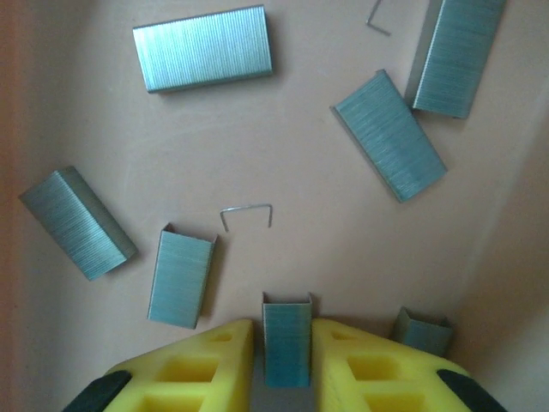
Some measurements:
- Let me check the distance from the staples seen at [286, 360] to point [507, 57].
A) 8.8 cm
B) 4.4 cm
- A)
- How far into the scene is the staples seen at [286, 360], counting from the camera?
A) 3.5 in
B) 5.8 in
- A)
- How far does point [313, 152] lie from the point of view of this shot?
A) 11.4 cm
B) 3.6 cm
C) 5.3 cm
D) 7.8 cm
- D)
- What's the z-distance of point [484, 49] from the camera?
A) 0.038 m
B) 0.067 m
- B)
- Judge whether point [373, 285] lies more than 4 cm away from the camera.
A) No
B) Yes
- B)
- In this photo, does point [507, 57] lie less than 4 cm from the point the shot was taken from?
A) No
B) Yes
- A)
